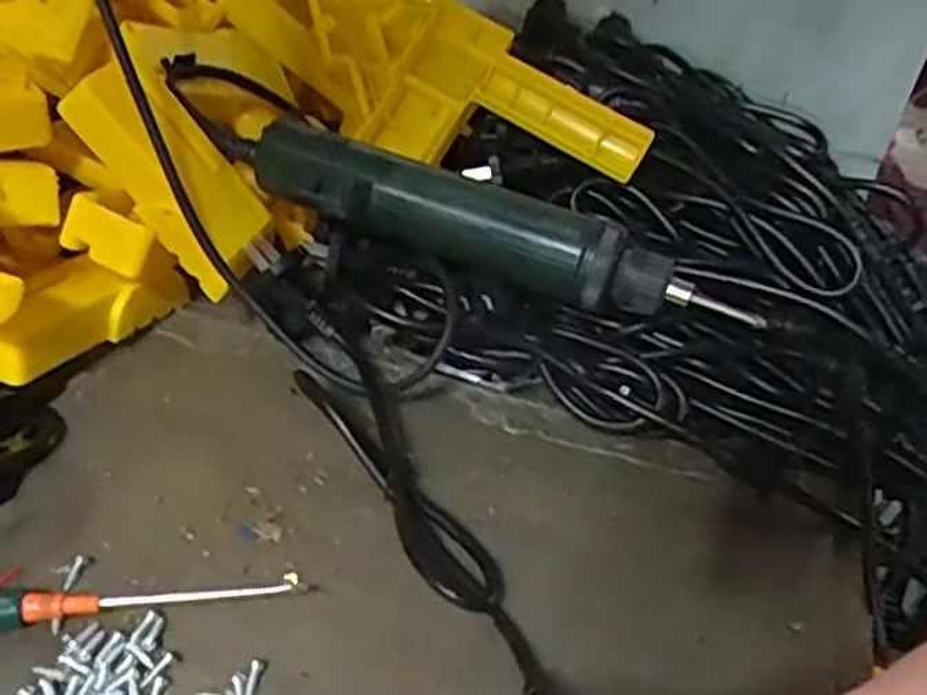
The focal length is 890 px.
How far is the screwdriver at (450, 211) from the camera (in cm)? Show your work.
Opposite edges: (210, 136), (769, 322)
Real span across the line of sight ≈ 28.1 cm
Span in the image = √((769 - 210)² + (322 - 136)²) = 589 px
Distance = focal length × real span / span in the image = 890 × 28.1 / 589 = 42.5 cm
